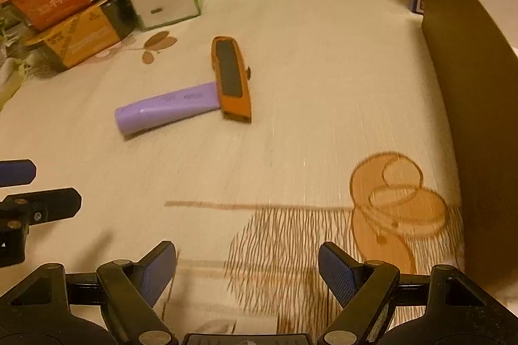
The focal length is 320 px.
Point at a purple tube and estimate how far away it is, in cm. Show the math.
Pixel: (145, 114)
Edge pixels: (116, 123), (217, 93)
Size in pixels = √((217 − 116)² + (123 − 93)²) = 105 px
Real size ≈ 10.4 cm
Distance from the camera = focal length × real size / size in pixels = 320 × 10.4 / 105 = 31.7 cm
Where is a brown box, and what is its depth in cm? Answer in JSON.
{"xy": [493, 112], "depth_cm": 15.1}
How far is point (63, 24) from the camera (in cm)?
37.7
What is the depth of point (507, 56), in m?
0.13
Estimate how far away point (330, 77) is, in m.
0.31
